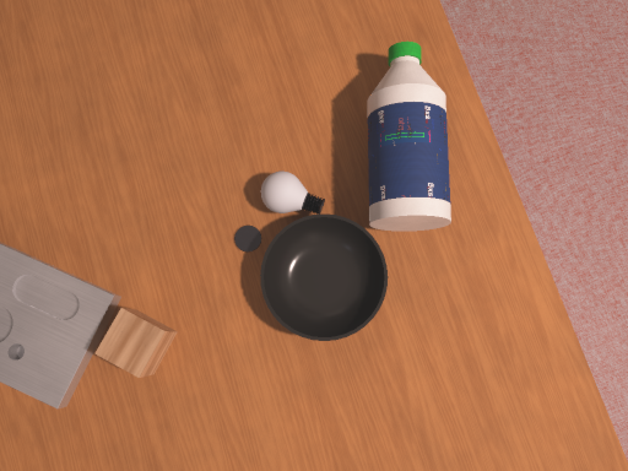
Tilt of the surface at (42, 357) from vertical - 90 degrees
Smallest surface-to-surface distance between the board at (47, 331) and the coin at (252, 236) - 4.5 in
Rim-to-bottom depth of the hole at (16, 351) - 0.6 in
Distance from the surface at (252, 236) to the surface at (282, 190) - 2.3 in
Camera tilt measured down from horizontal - 80 degrees
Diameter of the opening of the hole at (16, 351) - 0.6 in
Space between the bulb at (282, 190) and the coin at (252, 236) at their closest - 0.9 in
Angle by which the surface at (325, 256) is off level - 0 degrees
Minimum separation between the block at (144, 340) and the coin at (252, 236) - 3.6 in
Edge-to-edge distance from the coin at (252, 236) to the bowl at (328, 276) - 0.9 in
